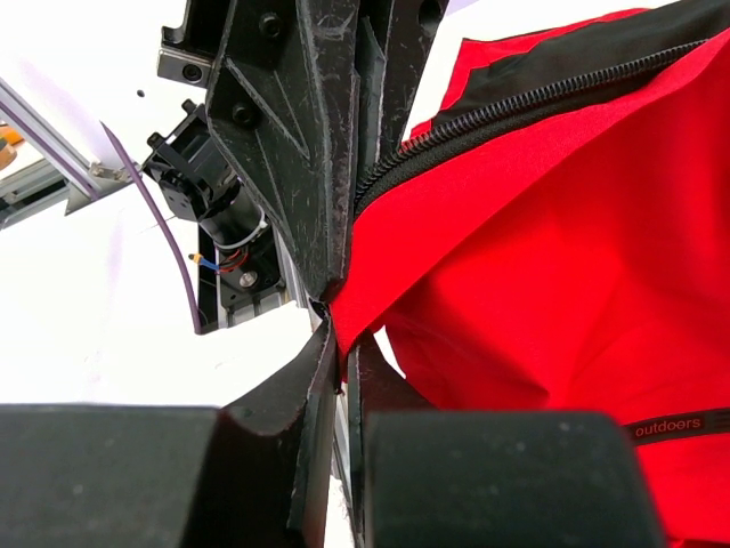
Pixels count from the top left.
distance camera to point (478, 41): 583 mm
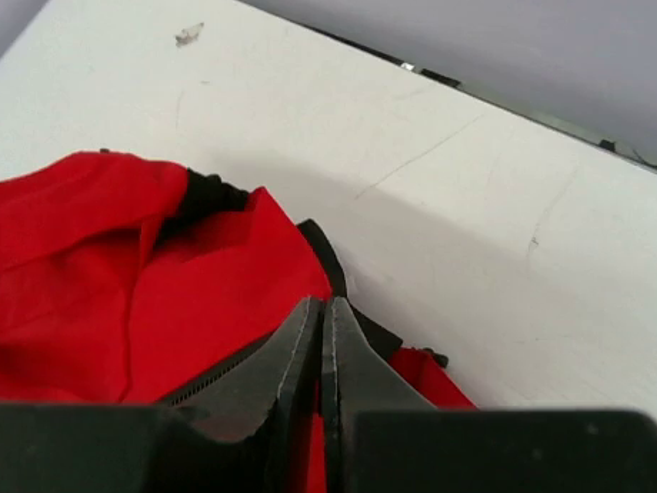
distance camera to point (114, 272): 316 mm
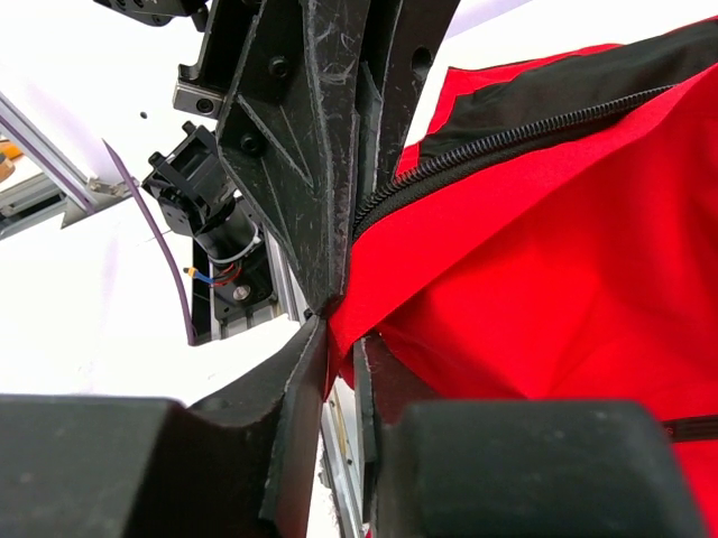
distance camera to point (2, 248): 764 mm
